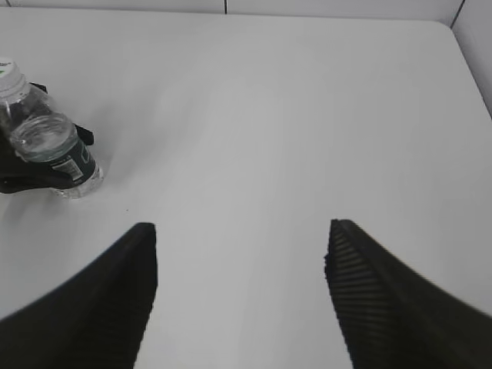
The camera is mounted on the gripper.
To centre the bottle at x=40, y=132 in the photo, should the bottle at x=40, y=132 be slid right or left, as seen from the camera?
Right.
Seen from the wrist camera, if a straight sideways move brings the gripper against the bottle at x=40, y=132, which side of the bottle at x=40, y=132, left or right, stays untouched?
Left.
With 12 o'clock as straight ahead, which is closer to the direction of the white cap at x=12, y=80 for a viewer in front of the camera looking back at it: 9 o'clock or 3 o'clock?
3 o'clock.
